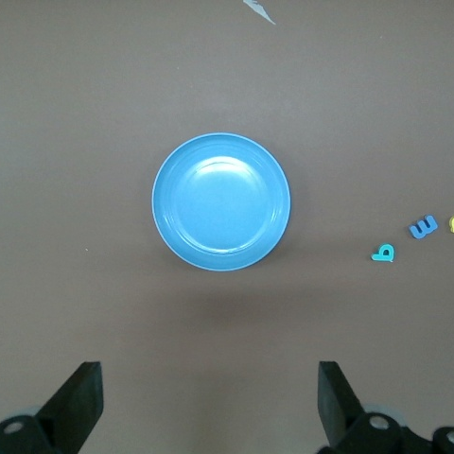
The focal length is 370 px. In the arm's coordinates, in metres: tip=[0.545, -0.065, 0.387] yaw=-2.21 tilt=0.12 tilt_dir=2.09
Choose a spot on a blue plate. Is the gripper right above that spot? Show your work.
Blue plate: pixel (219, 194)
Where the gripper would land: (239, 222)
Offset right in the image ≈ -0.029 m
Offset up in the image ≈ 0.042 m
Image right, in the arm's axes = (cos(yaw), sin(yaw)) = (cos(-2.21), sin(-2.21)) = (-0.597, -0.803)
Image up, in the arm's axes = (-sin(yaw), cos(yaw)) = (0.803, -0.597)
Move = offset right × image right + offset up × image up = -0.029 × (-0.597, -0.803) + 0.042 × (0.803, -0.597) = (0.051, -0.002) m
Goal = tip + move = (0.545, -0.065) + (0.051, -0.002) = (0.596, -0.067) m
Length of the move = √(0.051² + (-0.002)²) = 0.051 m
Lined up (within 0.02 m)? 0.051 ≥ 0.02, so no
